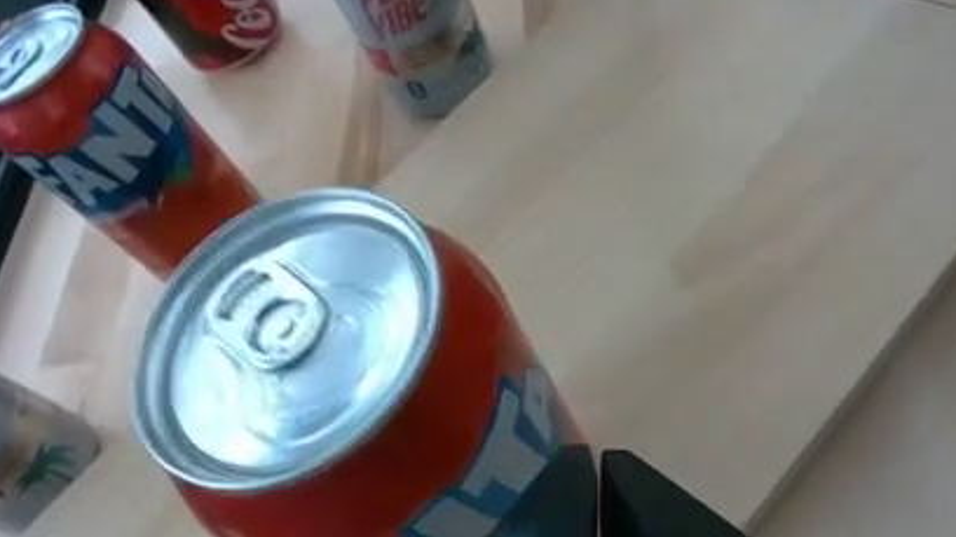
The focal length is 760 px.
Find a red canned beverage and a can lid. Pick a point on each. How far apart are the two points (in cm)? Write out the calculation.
Red canned beverage: at (357, 423), depth ≈ 10.5 cm
Can lid: at (294, 320), depth ≈ 11.5 cm
Offset in the image plane ≈ 1.9 cm
Depth offset = 11.5 - 10.5 = 1.0 cm
Distance = √(offset in the image plane² + depth offset²) = √(1.9² + 1.0²) = 2.1 cm
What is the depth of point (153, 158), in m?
0.312
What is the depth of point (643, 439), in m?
0.225
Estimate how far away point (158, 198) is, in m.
0.323
